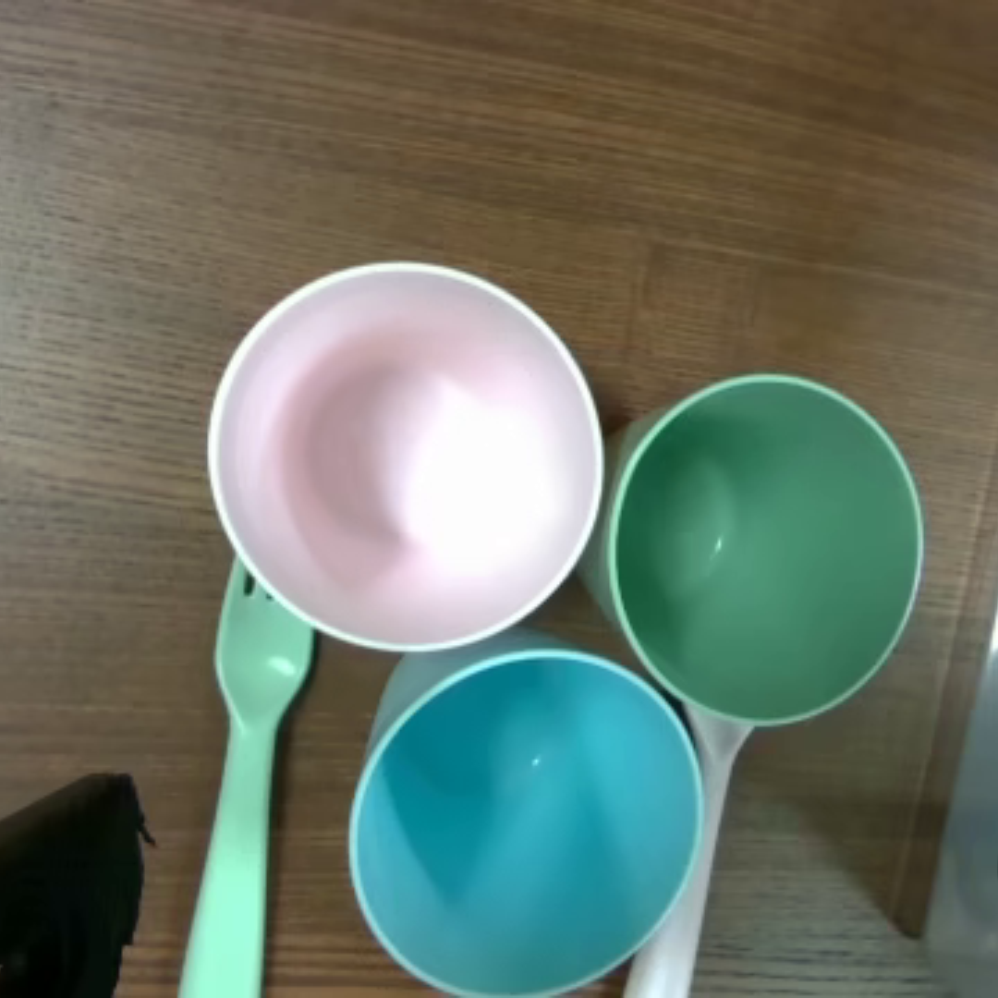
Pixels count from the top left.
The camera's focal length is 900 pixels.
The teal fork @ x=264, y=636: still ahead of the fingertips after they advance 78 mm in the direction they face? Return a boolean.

true

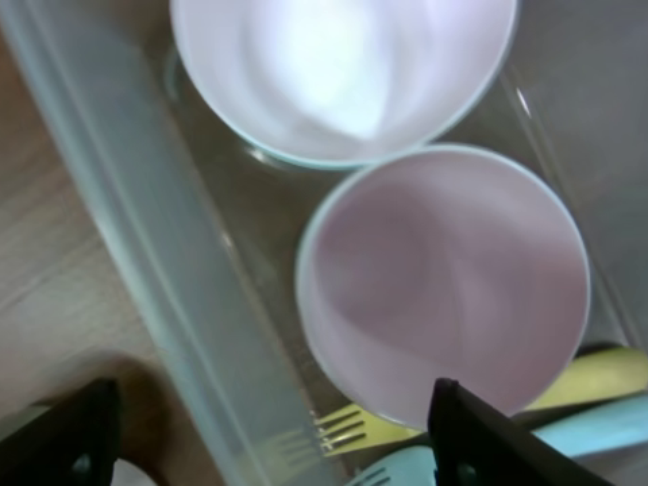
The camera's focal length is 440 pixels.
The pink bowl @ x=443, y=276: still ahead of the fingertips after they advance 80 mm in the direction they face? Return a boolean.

true

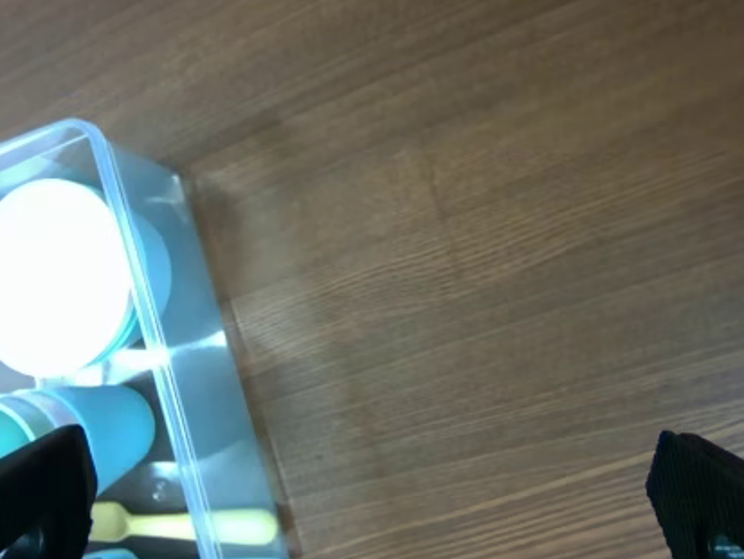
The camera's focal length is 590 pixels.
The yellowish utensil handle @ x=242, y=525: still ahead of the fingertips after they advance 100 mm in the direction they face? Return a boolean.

true

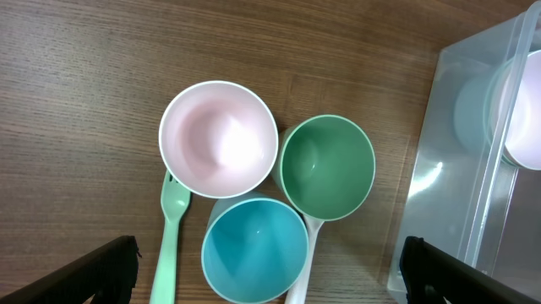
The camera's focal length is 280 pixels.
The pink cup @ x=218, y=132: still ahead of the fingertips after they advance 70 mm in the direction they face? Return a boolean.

true

